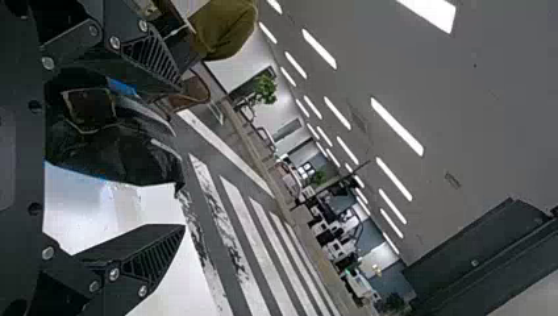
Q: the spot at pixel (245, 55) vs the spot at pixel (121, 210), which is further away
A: The spot at pixel (245, 55)
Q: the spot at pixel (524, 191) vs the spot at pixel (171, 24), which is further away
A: The spot at pixel (524, 191)
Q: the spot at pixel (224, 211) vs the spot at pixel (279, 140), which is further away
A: The spot at pixel (279, 140)
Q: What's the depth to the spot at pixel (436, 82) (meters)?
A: Approximately 3.02 m
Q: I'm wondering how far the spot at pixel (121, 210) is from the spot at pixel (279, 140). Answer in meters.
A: Approximately 7.34 m
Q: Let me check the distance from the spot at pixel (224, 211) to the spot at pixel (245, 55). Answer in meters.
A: Approximately 5.14 m
